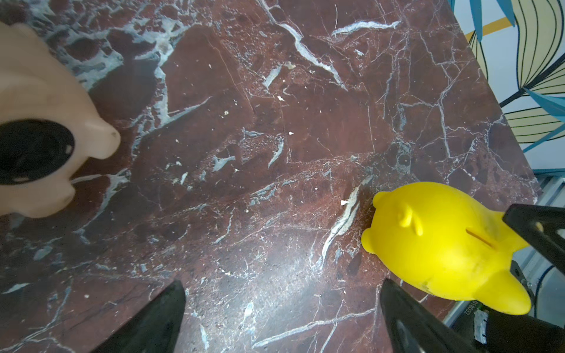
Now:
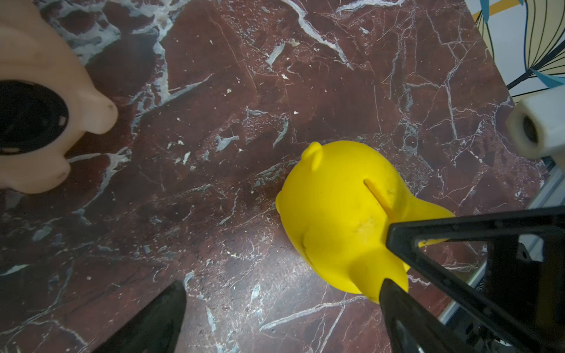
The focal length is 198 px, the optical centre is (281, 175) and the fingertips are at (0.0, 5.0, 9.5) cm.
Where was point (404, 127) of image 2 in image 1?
[397, 146]
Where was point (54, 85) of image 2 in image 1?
[63, 119]
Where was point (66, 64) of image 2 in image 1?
[74, 99]
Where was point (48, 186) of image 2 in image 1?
[54, 210]
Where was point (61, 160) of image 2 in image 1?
[67, 185]
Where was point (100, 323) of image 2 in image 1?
[96, 341]
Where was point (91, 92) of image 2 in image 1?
[96, 122]
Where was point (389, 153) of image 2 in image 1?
[382, 172]
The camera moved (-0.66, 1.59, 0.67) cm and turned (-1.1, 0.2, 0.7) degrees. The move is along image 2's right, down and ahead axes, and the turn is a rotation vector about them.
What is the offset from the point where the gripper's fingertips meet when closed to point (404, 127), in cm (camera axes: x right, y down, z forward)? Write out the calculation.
In image 1: (397, 146)
Lens distortion: small, but non-square pixels can throw off triangulation
Depth by eye ≈ 26.7 cm
Right of the camera ≈ 16.5 cm
Down from the camera ≈ -6.1 cm
From the fingertips = (right, down, depth) - fingertips = (16.5, -6.1, 26.7) - (0.0, 5.0, 9.5) = (16.5, -11.1, 17.2) cm
Is that point where the fingertips would close? no
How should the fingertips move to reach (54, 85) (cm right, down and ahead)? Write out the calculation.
In image 1: (63, 119)
Lens distortion: small
With the camera's turn undone = (63, 119) rotated by (1.1, -0.2, -0.7) degrees = (60, 117)
Shift in y = 117 - 85 = 32 px
Pixels from centre = 117 - 175 = -58 px
Depth = (focal length · move down - pixels from centre · move ahead) / shift = (198 · 1.59 - (-58) · 0.67) / 32 = (314.82 - (-38.86)) / 32 = 353.68 / 32 = 11.1 cm
Right of the camera ≈ -12.8 cm
Down from the camera ≈ -4.8 cm
From the fingertips = (right, down, depth) - fingertips = (-12.8, -4.8, 11.1) - (0.0, 5.0, 9.5) = (-12.8, -9.8, 1.6) cm
Is that point where the fingertips would close? no
